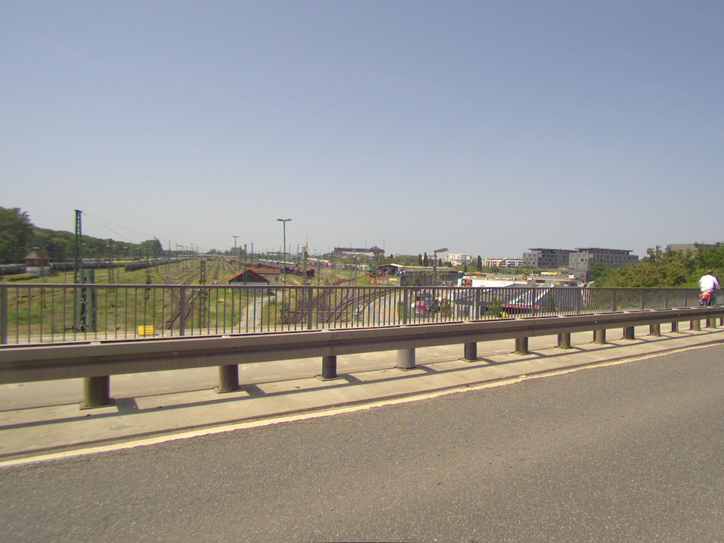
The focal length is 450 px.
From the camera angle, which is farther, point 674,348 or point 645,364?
point 674,348

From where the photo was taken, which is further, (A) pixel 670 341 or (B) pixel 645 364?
(A) pixel 670 341

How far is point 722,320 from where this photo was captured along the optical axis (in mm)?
14219

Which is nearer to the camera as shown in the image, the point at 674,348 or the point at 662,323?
the point at 674,348

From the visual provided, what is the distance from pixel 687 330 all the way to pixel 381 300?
8.37 m

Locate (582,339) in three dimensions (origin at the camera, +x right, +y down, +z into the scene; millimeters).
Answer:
(4708, 1390, 9448)

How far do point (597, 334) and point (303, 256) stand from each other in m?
52.6

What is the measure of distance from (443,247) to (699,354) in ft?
53.5

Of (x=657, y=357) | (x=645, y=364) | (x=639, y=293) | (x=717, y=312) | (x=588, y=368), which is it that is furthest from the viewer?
(x=639, y=293)

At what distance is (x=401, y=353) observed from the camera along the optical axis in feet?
21.4

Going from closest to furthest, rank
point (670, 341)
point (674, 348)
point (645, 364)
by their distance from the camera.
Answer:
1. point (645, 364)
2. point (674, 348)
3. point (670, 341)

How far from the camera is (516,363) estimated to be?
7187mm

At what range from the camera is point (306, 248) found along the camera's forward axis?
6018 cm

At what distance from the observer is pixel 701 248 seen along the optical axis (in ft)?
242

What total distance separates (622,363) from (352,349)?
16.6 ft

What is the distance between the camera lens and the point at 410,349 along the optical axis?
21.4 ft

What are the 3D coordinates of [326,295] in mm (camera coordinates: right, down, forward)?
(-721, 456, 8973)

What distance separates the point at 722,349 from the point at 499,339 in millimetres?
5046

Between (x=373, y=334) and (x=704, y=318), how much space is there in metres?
12.7

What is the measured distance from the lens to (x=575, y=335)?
9918mm

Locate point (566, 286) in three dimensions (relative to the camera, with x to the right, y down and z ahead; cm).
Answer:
(637, 46, 1378)

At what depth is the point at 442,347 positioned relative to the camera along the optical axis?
26.2ft

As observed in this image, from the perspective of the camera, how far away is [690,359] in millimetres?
8210
